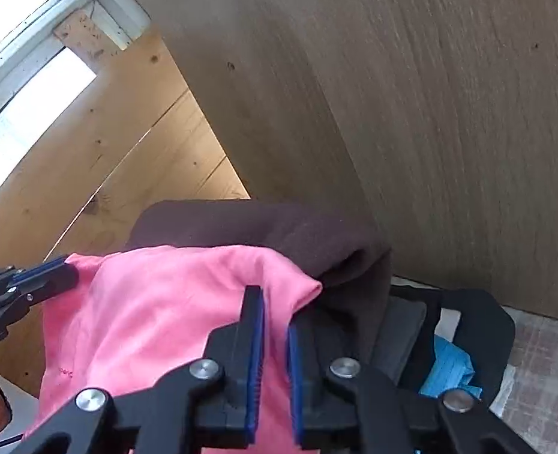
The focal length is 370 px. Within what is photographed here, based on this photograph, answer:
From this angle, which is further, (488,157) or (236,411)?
(488,157)

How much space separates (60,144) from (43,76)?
10.1cm

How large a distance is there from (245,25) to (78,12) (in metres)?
0.313

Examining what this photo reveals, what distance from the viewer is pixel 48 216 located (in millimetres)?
358

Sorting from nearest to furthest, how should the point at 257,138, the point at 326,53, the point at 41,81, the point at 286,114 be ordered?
the point at 326,53, the point at 286,114, the point at 257,138, the point at 41,81

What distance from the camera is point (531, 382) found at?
0.608ft

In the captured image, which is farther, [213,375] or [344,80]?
[344,80]

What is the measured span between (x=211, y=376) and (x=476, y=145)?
148 mm

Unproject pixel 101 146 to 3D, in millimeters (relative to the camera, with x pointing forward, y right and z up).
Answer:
(389, -207, 91)

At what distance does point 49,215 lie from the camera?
35.9 centimetres

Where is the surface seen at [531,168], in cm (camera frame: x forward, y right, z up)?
(13.6, 11.4, 2.4)

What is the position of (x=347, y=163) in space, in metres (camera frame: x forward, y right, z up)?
(0.223, 0.043, 0.039)

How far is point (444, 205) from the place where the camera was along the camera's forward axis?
190 millimetres

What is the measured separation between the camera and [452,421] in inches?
2.39

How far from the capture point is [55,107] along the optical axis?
1.231 feet

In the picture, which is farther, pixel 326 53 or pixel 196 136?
pixel 196 136

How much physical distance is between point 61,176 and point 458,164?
1.281 feet

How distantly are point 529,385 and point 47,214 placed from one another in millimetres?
472

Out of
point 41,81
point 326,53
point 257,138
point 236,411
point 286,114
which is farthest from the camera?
point 41,81

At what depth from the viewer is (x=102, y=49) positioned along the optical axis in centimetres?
38.3

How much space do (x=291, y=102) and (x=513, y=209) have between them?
145mm

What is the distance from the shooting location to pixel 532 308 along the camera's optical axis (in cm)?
18.7

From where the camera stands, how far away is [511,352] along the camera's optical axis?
208mm
